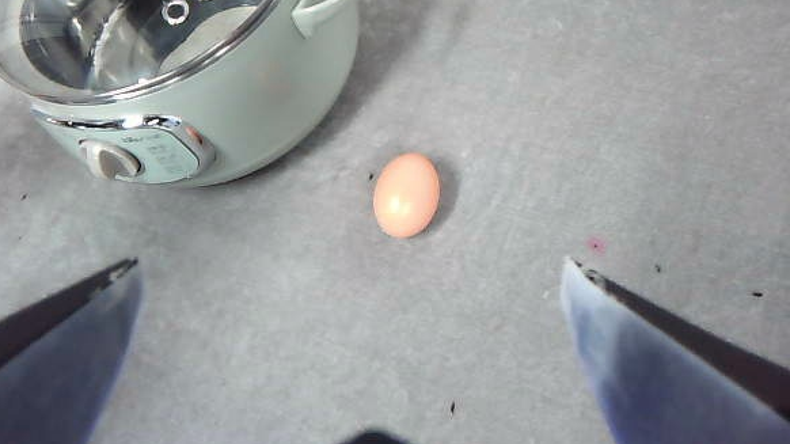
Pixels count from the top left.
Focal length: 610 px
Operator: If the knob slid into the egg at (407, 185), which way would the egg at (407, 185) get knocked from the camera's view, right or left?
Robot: Right.
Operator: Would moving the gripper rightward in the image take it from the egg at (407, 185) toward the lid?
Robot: No.
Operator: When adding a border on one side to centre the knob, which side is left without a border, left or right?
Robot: Right.
